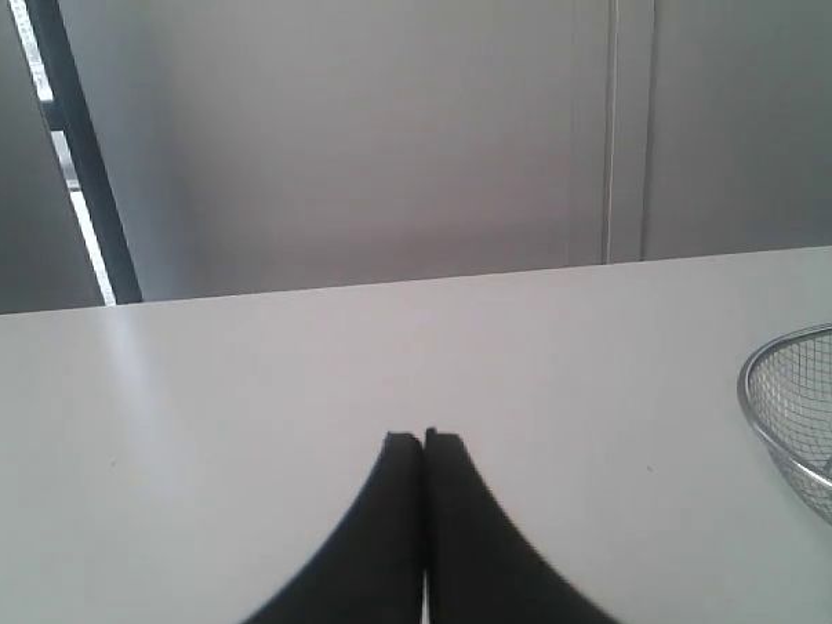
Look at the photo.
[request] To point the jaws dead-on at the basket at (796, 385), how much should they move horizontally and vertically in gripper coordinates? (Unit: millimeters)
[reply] 240mm right / 129mm down
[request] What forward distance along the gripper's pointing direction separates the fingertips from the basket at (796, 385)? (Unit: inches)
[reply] ~11.2in
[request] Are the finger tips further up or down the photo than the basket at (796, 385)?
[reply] down
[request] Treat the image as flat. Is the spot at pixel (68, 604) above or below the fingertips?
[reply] below
